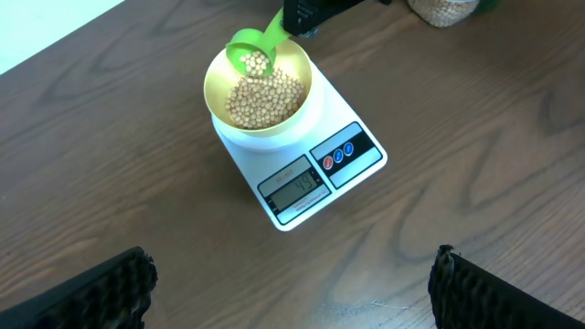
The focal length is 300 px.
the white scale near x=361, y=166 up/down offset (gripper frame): down 0.08 metres
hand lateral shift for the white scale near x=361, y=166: right 0.08 metres
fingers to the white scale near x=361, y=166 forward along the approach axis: 0.23 metres
